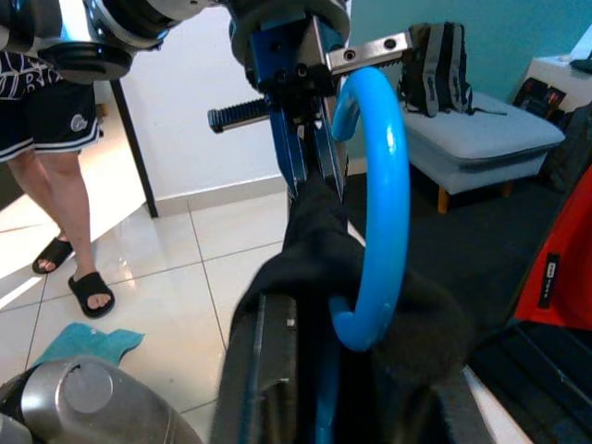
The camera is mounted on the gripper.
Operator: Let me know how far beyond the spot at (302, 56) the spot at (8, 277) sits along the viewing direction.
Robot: 101.4 cm
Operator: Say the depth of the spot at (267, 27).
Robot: 18.6 cm
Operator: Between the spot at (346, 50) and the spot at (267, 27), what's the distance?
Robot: 4.2 cm
